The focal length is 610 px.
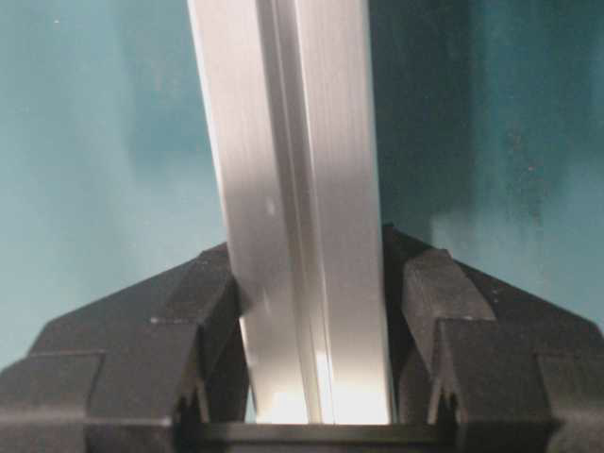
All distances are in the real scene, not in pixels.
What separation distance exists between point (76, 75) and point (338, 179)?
0.082 meters

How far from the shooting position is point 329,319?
12.8cm

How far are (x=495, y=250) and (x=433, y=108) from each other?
4.4cm

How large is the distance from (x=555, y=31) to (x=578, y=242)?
0.184 ft

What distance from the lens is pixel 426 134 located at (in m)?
0.157

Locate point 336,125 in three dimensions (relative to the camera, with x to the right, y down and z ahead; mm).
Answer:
(7, -20, 113)

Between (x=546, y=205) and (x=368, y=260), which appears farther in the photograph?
(x=546, y=205)

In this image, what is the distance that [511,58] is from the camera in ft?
0.488

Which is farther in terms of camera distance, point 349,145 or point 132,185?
point 132,185

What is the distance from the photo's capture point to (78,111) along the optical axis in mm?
162

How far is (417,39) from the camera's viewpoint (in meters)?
0.148

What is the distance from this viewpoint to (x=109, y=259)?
179 millimetres

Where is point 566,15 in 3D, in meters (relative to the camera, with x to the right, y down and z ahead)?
(0.063, -0.052, 0.144)

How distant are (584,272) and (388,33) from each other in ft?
0.278

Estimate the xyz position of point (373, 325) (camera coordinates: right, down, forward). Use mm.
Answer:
(15, 18, 127)

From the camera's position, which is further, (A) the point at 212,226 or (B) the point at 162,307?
(A) the point at 212,226

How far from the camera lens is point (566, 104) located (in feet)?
0.500

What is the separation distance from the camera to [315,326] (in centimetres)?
13.2

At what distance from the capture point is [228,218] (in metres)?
0.120

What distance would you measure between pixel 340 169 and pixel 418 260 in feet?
0.082
